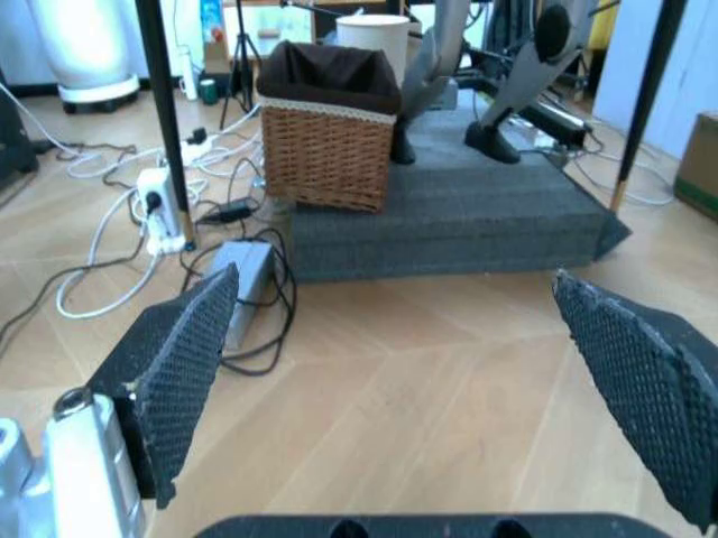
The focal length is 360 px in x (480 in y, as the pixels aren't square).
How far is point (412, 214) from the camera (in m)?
0.90
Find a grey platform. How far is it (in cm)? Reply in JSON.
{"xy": [462, 212], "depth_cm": 90.8}
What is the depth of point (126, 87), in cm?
205.1
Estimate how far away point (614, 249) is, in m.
0.95
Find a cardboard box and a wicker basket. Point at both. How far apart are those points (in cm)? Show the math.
Cardboard box: pixel (697, 179), depth ~ 114.2 cm
Wicker basket: pixel (325, 150), depth ~ 84.3 cm
Difference across the image ~ 115.0 cm
Depth difference = 114.2 - 84.3 = 29.9 cm
Straight-line distance = sqrt(difference across the image**2 + depth difference**2) = sqrt(115.0**2 + 29.9**2) = 118.8 cm
